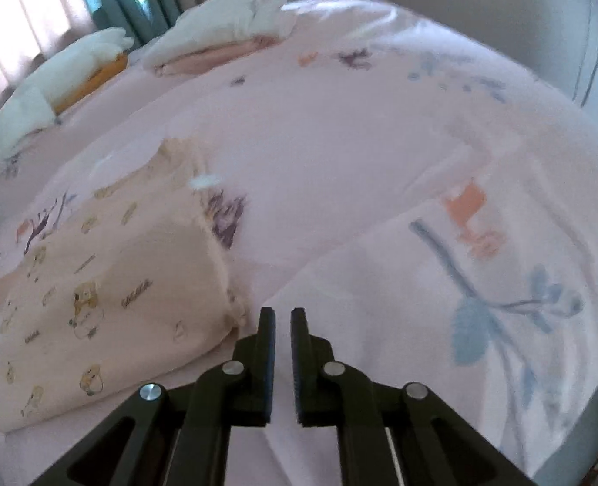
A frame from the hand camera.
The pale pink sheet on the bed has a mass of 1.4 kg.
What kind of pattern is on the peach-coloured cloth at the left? It has small cartoon bear-like figures and bits of lettering printed on it.
The pink bedspread at (370, 147) and point (255, 259): which one is nearer to the camera? Point (255, 259).
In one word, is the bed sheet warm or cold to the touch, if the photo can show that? Unknown
whats closer to the camera point (350, 404) or the peach printed garment at (109, 291) Point (350, 404).
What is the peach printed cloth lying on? The pale pink bed sheet
Is it the case that point (91, 80) is closer to the camera than point (450, 402)? Answer yes or no. No.
How far into the scene is point (358, 160), counting from the camera? About 200 millimetres.
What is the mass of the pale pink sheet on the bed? The pale pink sheet has a mass of 1.4 kg.
